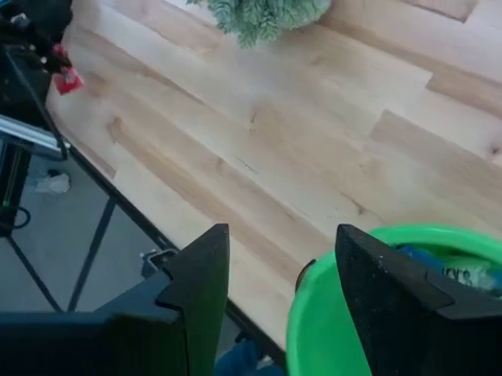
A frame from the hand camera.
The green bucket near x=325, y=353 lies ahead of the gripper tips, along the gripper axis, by 9.4 cm.
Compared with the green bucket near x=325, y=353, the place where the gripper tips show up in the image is higher.
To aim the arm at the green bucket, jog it 3.8 cm right and 14.6 cm down.
